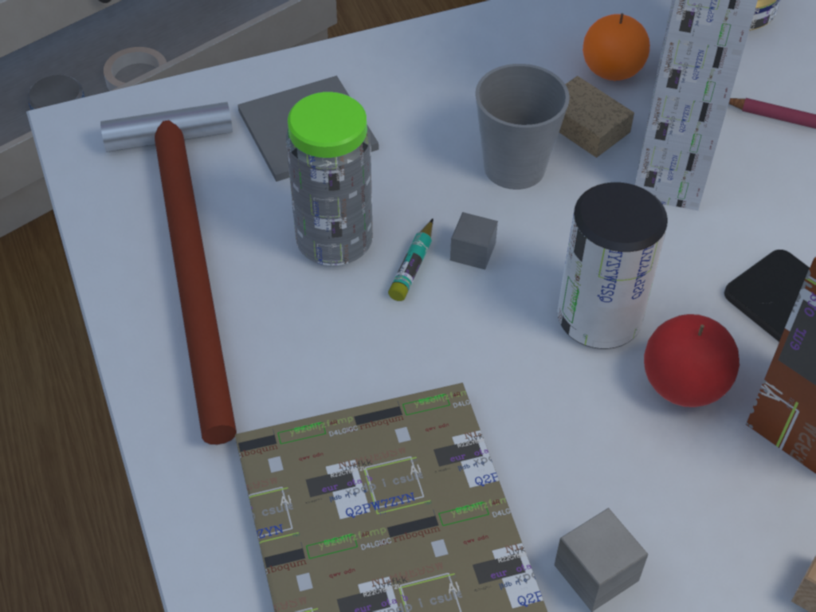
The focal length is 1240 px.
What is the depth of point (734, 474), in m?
0.879
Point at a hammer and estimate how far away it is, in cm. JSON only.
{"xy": [187, 247], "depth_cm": 97.4}
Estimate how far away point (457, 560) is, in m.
0.822
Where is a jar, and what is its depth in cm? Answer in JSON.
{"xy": [330, 178], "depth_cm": 91.0}
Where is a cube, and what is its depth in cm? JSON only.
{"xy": [473, 241], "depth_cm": 97.4}
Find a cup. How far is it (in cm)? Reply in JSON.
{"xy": [521, 104], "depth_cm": 104.9}
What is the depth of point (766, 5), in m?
1.156
